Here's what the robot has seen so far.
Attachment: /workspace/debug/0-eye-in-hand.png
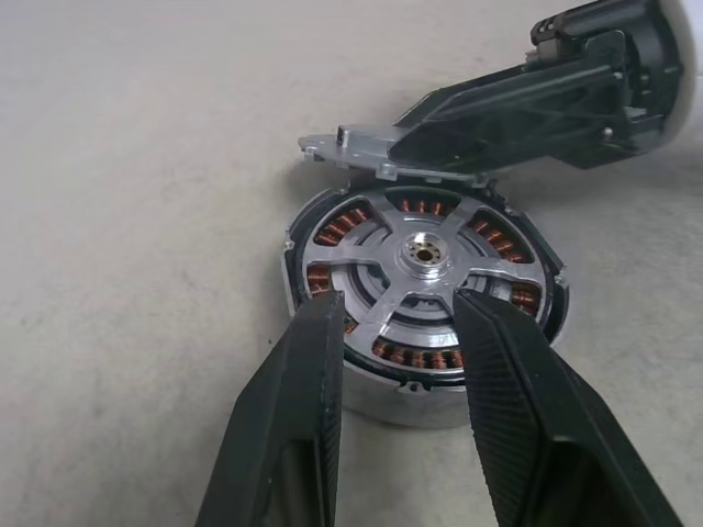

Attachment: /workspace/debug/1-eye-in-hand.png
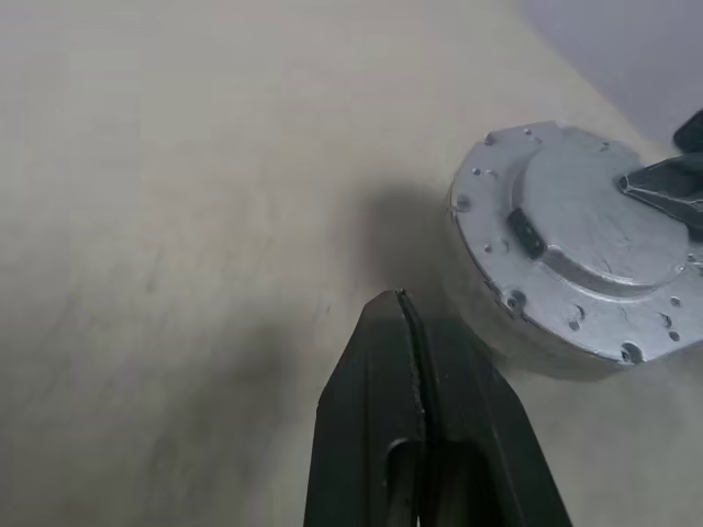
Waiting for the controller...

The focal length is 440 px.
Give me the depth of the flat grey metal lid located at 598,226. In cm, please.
12.0
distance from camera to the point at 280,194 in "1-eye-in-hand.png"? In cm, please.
17.8
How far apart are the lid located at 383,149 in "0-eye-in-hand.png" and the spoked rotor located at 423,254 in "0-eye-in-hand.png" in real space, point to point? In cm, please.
3.7
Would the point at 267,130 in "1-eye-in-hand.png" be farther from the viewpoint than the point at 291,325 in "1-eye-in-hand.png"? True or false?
True
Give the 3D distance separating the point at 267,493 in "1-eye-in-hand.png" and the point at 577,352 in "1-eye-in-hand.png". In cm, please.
8.6
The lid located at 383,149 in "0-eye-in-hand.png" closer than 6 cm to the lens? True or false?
False
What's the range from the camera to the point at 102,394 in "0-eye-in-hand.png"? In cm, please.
10.8
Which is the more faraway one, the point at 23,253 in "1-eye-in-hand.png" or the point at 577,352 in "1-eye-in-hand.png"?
point at 23,253 in "1-eye-in-hand.png"
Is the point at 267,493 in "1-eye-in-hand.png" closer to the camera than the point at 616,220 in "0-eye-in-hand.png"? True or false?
True
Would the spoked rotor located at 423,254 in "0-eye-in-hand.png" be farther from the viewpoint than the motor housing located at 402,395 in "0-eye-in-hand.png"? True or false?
True
